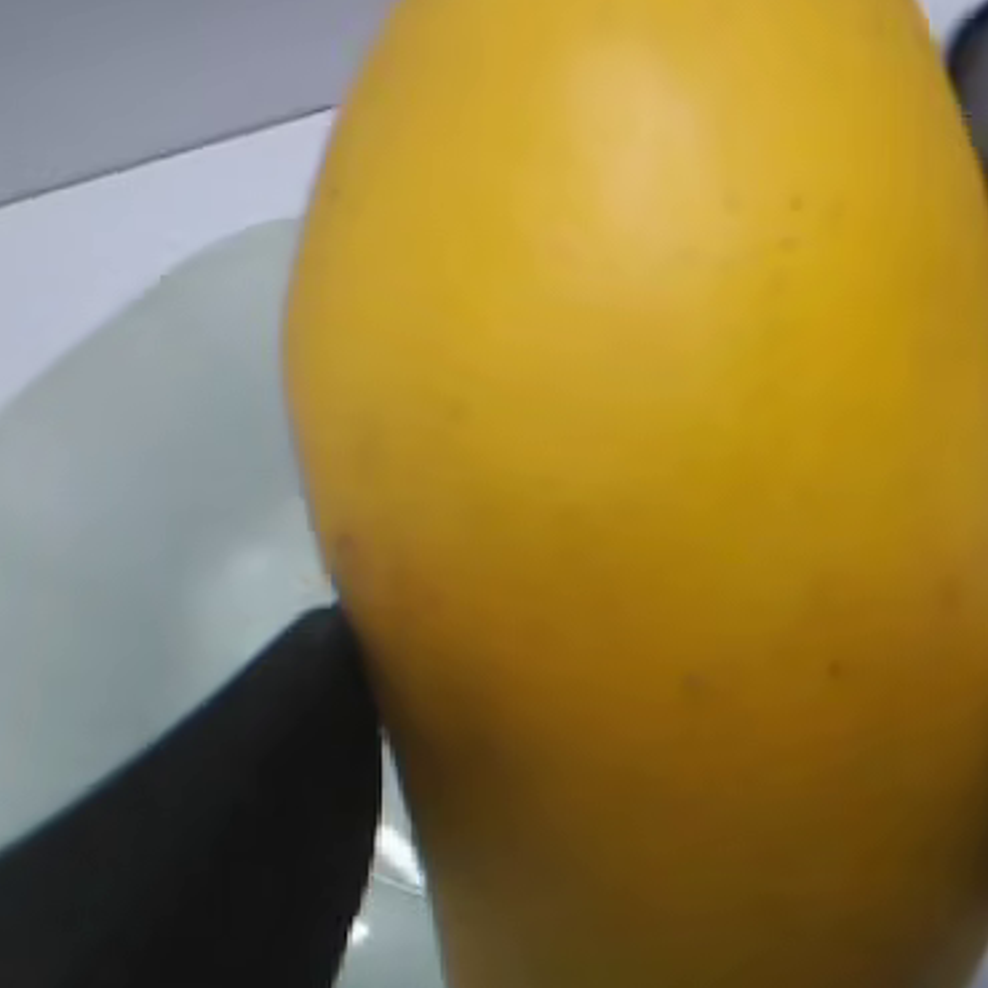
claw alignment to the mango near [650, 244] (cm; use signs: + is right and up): -0.4, +5.2
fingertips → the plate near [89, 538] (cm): 20.8
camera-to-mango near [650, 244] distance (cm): 8.5
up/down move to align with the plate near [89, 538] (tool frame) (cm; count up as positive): -6.2
